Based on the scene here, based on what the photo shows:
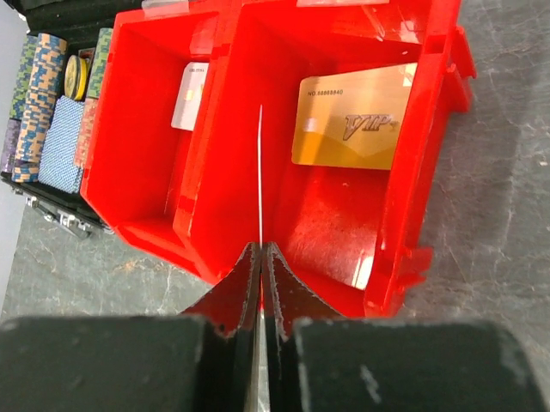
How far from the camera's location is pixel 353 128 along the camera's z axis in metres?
0.226

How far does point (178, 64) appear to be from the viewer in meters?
0.314

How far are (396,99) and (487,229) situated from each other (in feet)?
0.282

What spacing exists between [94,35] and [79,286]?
277 mm

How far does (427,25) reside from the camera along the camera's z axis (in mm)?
147

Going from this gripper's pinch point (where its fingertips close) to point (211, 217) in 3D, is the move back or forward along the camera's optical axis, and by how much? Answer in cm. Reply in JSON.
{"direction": "forward", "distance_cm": 6.7}

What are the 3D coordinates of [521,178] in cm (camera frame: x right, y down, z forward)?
(12.5, -1.4, 19.1)

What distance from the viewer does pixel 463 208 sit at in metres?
0.204

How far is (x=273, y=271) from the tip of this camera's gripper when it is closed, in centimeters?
4.1

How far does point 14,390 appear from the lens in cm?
2.9

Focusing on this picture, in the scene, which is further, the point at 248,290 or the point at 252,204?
the point at 252,204

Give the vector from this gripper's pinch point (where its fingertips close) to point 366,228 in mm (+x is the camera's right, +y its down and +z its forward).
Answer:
(61, -4, 80)

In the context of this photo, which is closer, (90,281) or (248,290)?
(248,290)

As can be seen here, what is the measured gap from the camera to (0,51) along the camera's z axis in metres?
0.482

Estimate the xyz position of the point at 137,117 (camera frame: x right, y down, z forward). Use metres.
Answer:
(-0.111, -0.072, 0.297)

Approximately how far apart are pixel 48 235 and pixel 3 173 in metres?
0.100

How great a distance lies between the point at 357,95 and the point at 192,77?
15.3 centimetres

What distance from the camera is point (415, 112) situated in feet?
0.484

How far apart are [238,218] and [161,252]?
0.087m

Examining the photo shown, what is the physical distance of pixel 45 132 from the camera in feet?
1.430

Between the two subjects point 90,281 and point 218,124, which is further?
point 90,281

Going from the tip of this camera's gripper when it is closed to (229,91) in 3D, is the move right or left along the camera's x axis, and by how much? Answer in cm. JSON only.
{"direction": "left", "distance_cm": 2.1}

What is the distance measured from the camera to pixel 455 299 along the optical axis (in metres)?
0.202

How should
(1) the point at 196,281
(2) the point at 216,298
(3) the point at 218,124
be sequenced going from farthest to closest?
1. (1) the point at 196,281
2. (3) the point at 218,124
3. (2) the point at 216,298

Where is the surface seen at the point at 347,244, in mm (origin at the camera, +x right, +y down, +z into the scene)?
(46, 24, 235)

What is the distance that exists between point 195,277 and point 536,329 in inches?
9.23

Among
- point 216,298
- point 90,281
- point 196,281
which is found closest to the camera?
point 216,298
